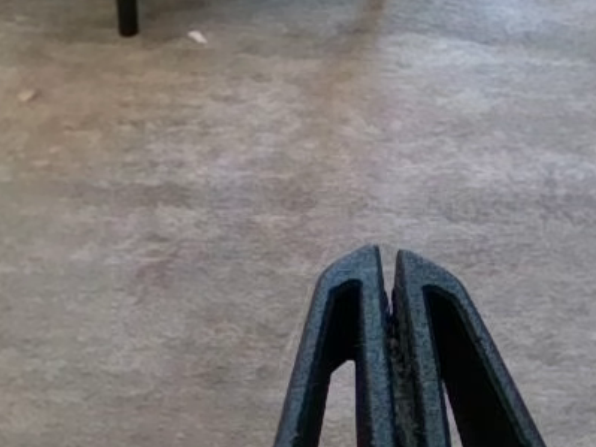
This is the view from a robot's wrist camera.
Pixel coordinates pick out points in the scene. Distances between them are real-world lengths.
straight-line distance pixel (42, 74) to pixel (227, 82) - 0.8 feet
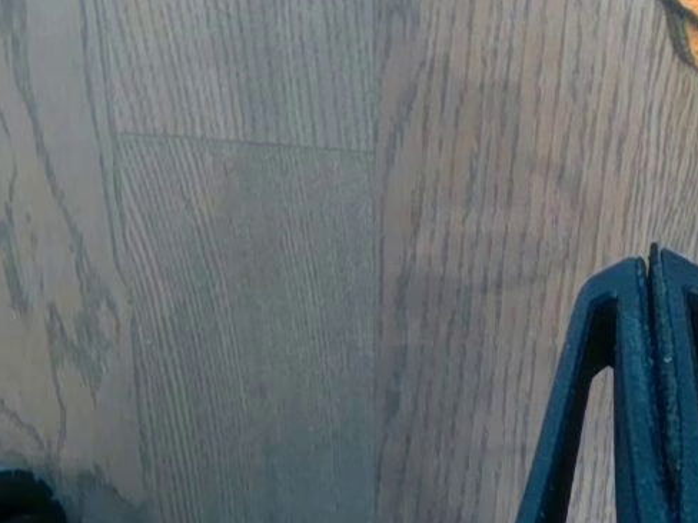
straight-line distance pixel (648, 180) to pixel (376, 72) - 0.5 feet
